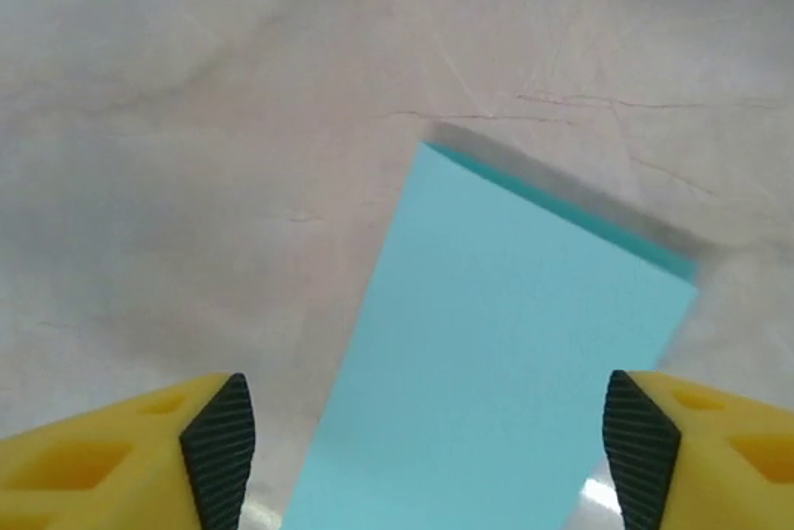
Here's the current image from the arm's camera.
Prompt: What lateral correction lines the TCP up with the paper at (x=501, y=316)? Use a full sentence.
Response: In the left-right direction, the paper is displaced from the claw by 2.6 centimetres right.

Prompt: How much more must the gripper move forward for its fingers to be level with the paper? Use a full sentence.
Response: Depth-wise, along the approach, the paper lies in front of the fingers by 9.0 centimetres.

